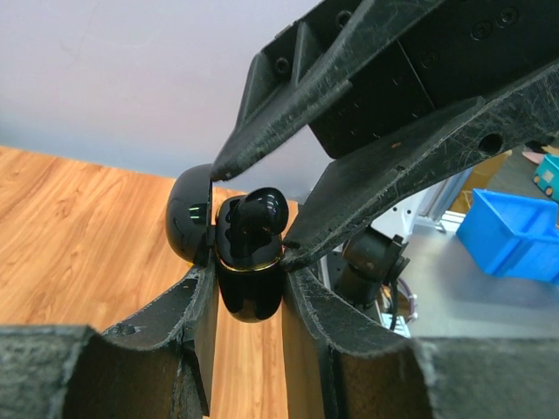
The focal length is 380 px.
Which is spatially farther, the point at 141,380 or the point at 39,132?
the point at 39,132

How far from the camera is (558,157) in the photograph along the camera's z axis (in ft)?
11.31

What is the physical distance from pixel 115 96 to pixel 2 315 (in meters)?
0.47

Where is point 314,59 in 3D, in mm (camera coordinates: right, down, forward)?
(13, -56, 142)

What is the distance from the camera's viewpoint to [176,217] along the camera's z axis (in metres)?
0.11

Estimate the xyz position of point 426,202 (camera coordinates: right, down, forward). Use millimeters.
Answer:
(337, -17, 891)

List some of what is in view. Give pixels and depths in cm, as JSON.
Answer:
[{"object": "lid", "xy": [189, 214], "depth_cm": 11.3}, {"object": "black earbud", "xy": [260, 212], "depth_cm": 12.8}, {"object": "black charging case", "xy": [252, 301], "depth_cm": 9.3}]

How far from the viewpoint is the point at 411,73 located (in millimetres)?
150

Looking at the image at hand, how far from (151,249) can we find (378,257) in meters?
0.36

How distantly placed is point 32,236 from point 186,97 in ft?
1.25

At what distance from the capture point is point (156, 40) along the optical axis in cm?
68.5

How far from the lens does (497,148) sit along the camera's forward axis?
0.439ft

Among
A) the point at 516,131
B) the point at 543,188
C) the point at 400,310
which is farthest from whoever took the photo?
the point at 543,188

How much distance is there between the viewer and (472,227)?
817mm

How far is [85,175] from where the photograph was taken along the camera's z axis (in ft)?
2.38

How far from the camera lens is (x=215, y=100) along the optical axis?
2.473 ft

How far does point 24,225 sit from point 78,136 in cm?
27.7

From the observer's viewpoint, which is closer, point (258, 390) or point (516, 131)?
point (258, 390)
